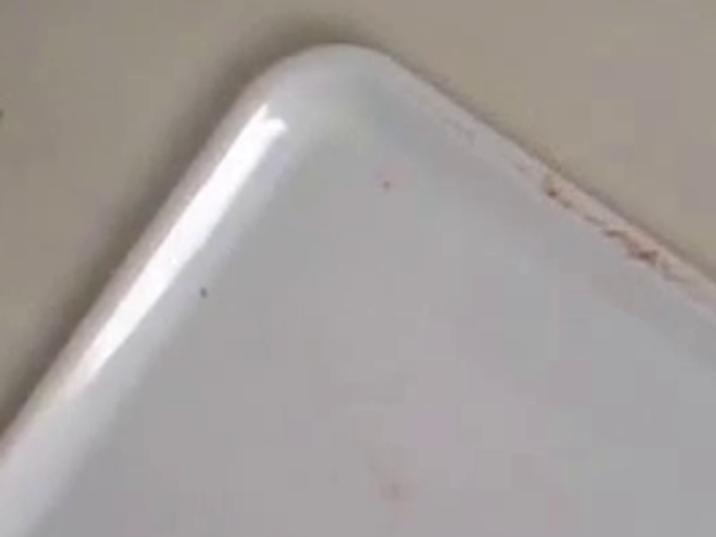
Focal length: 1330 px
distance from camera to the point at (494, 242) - 307 millimeters
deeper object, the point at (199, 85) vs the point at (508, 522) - the point at (199, 85)
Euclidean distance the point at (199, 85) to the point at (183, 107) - 7 millimeters
